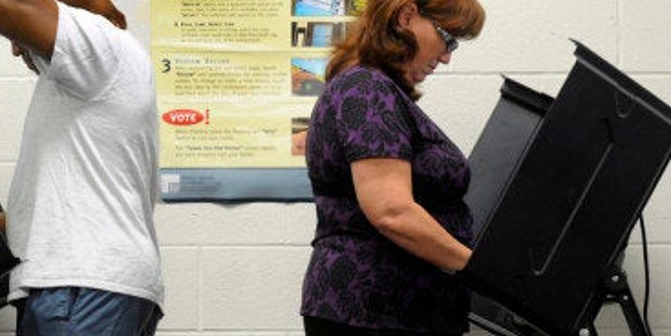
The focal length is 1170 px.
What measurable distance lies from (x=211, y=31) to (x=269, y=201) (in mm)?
413

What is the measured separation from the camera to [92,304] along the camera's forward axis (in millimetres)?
1737

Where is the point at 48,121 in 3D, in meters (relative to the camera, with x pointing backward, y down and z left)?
(-1.80, -0.07, 0.45)

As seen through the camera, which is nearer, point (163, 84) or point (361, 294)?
point (361, 294)

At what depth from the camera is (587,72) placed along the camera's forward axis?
194 centimetres

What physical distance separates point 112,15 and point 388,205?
575mm

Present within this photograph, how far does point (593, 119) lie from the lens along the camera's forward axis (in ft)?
6.41

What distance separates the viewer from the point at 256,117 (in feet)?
8.74

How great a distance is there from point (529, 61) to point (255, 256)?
30.7 inches

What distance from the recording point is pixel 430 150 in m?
1.84

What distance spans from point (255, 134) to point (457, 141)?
471 mm

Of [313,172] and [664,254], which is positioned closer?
[313,172]

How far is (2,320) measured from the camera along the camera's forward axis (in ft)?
8.65

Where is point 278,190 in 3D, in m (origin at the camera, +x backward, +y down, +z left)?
(-2.68, 0.05, 0.13)

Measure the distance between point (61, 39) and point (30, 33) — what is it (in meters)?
0.05

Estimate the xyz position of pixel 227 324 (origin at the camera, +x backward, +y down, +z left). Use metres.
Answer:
(-2.69, 0.36, 0.25)

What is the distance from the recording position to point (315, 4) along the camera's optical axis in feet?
8.77

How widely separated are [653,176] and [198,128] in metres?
1.08

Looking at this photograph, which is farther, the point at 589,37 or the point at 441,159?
the point at 589,37

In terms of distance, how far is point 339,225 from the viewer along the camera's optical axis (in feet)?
6.00

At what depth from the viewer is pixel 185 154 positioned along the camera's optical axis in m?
2.66
